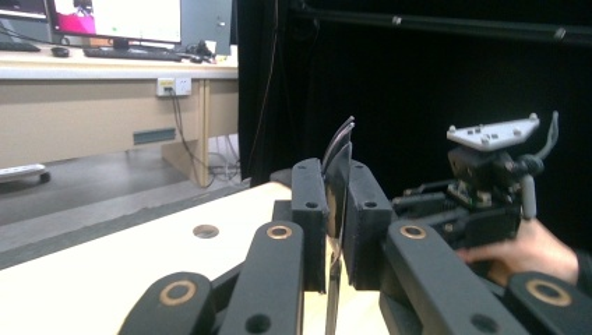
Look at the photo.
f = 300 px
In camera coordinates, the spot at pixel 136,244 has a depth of 50 centimeters.
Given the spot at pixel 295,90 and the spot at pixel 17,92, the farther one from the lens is the spot at pixel 295,90.
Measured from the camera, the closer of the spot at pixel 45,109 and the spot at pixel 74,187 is the spot at pixel 45,109.
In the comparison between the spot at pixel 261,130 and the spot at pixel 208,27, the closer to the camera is the spot at pixel 261,130.
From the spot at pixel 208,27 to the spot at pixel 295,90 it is 326 centimeters.
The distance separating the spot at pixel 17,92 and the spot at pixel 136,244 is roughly 106 centimeters.
